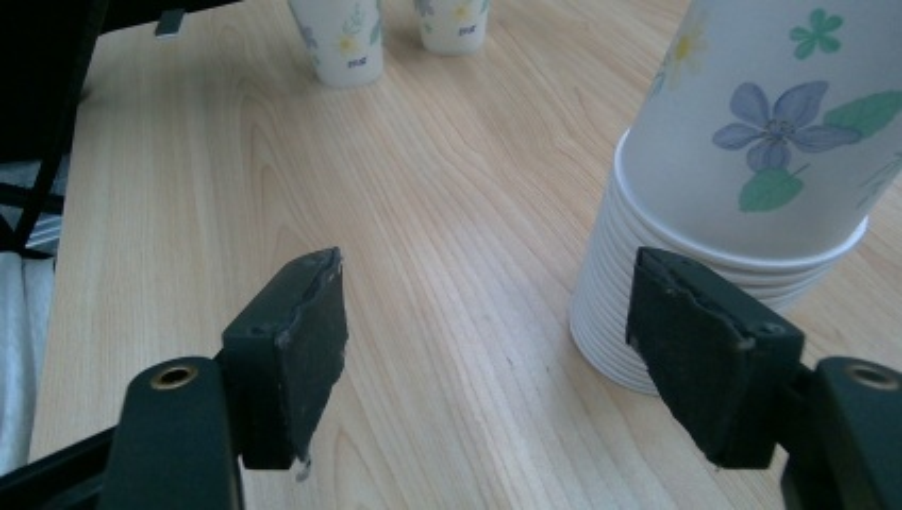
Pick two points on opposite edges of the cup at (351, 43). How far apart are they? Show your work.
Physical size ≈ 5.4 cm
Opposite edges: (305, 43), (381, 43)
Size in pixels = 381 − 305 = 76 px
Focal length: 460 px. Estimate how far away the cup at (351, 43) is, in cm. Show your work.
Depth = focal length × physical size ÷ size in pixels = 460 × 5.4 ÷ 76 = 32.7 cm
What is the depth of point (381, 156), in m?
0.303
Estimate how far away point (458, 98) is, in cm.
33.8
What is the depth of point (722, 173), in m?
0.113
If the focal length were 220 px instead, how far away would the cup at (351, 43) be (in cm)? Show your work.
Depth = focal length × physical size ÷ size in pixels = 220 × 5.4 ÷ 76 = 15.6 cm
